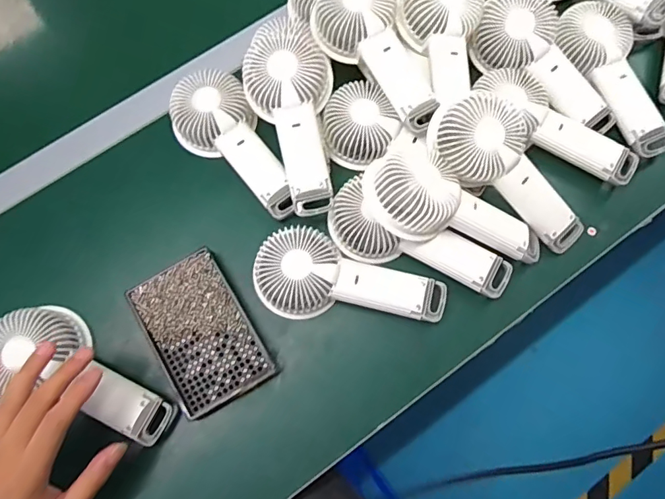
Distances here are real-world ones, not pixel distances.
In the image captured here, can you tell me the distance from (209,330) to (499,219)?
29.0cm

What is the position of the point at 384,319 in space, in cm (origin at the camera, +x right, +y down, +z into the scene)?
(5.2, 6.9, 46.3)

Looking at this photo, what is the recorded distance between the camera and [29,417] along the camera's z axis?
345mm

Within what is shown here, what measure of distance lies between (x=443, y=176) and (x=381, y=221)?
0.238ft

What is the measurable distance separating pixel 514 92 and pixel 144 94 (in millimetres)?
392

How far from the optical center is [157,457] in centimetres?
42.6

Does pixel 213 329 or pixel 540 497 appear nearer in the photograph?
pixel 213 329

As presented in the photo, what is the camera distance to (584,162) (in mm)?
468

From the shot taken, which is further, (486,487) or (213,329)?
(486,487)

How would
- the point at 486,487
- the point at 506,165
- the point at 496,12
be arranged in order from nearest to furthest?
the point at 506,165
the point at 496,12
the point at 486,487

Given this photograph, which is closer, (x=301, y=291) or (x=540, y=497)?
(x=301, y=291)

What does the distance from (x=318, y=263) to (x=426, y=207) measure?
0.110 m

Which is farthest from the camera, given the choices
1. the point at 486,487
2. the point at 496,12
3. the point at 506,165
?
the point at 486,487

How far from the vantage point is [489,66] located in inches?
19.48

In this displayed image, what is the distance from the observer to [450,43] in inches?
18.27

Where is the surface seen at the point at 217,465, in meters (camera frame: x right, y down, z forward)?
(-0.106, 0.200, 0.432)

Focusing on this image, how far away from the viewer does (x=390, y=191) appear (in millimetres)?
413

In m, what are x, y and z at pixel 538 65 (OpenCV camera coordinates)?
(0.211, -0.189, 0.480)

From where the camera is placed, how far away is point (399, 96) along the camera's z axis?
1.483 ft

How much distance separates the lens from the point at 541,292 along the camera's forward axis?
0.466 metres

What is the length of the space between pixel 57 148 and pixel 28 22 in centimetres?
23.8

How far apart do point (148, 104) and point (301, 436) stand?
1.266 ft

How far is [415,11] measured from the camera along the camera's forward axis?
472 millimetres
